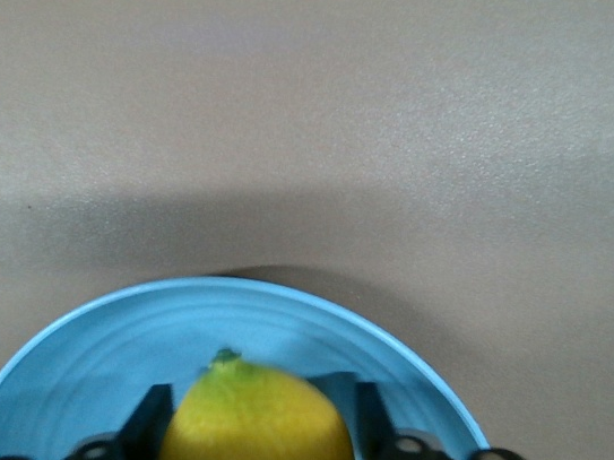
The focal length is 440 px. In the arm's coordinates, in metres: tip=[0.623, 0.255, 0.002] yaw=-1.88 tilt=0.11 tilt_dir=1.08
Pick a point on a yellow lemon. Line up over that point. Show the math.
Yellow lemon: at (257, 448)
Where the gripper would land: (264, 398)
Error right in the picture ≈ 0.006 m
Error up in the picture ≈ 0.008 m, after correcting for the viewing angle (in raw pixels, the point is below the landing spot)
Picture right, in the arm's axes = (cos(yaw), sin(yaw)) = (cos(-1.88), sin(-1.88)) = (-0.304, -0.953)
Picture up, in the arm's axes = (-sin(yaw), cos(yaw)) = (0.953, -0.304)
Move = error right × picture right + error up × picture up = 0.006 × (-0.304, -0.953) + 0.008 × (0.953, -0.304) = (0.006, -0.008) m
Goal = tip + move = (0.623, 0.255) + (0.006, -0.008) = (0.629, 0.247) m
Length of the move = √(0.006² + (-0.008)²) = 0.010 m
Lined up before the move (within 0.02 m)? 0.010 < 0.02, so yes
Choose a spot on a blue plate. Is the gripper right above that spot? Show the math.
Blue plate: at (100, 352)
Where the gripper would land: (264, 398)
Error right in the picture ≈ -0.063 m
Error up in the picture ≈ 0.017 m
Picture right, in the arm's axes = (cos(yaw), sin(yaw)) = (cos(-1.88), sin(-1.88)) = (-0.304, -0.953)
Picture up, in the arm's axes = (-sin(yaw), cos(yaw)) = (0.953, -0.304)
Move = error right × picture right + error up × picture up = -0.063 × (-0.304, -0.953) + 0.017 × (0.953, -0.304) = (0.035, 0.055) m
Goal = tip + move = (0.623, 0.255) + (0.035, 0.055) = (0.658, 0.310) m
Length of the move = √(0.035² + 0.055²) = 0.065 m
Lined up (within 0.02 m)? 0.065 ≥ 0.02, so no
